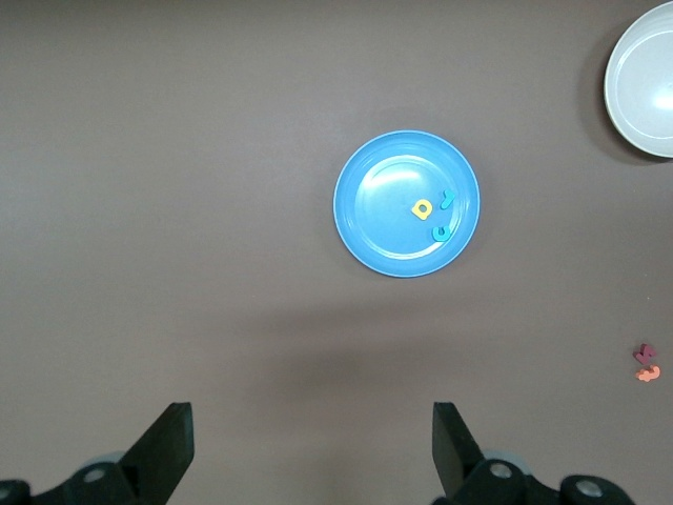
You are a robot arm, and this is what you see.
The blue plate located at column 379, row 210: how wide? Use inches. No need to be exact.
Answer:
8 in
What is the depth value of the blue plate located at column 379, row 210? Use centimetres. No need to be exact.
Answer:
57 cm
